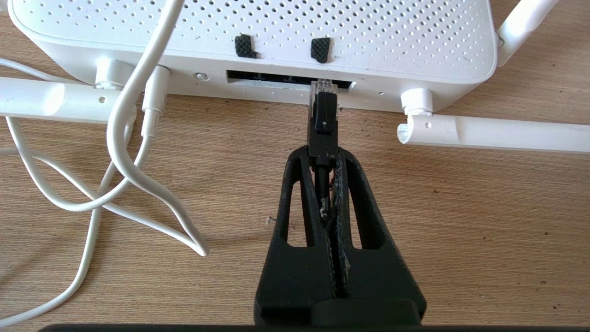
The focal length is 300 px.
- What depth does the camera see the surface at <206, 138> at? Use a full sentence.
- The estimated depth of the surface at <206, 138> from the camera is 145 mm.
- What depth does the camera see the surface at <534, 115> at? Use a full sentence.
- The estimated depth of the surface at <534, 115> from the camera is 176 mm.
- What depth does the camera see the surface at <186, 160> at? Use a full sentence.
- The estimated depth of the surface at <186, 160> from the camera is 141 mm.
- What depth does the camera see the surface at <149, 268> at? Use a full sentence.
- The estimated depth of the surface at <149, 268> from the camera is 127 mm.
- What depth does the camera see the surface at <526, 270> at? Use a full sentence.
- The estimated depth of the surface at <526, 270> from the camera is 152 mm.
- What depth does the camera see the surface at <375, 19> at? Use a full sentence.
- The estimated depth of the surface at <375, 19> from the camera is 128 mm.
